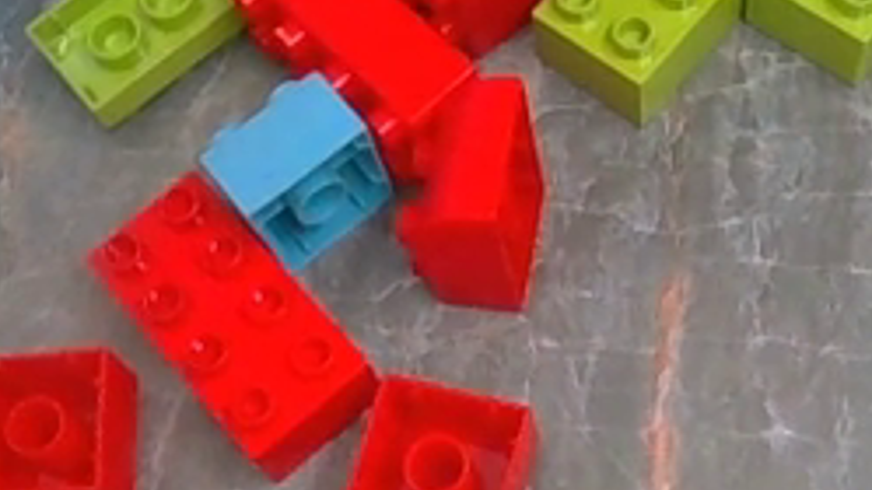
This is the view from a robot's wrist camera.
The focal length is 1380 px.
Looking through the camera, the small blue brick located at 299,169 is about 11.4 inches away.
Looking through the camera, the red square located at 50,421 is about 11.6 inches away.
To grasp the small blue brick located at 299,169, the gripper must open about 1.2 inches.
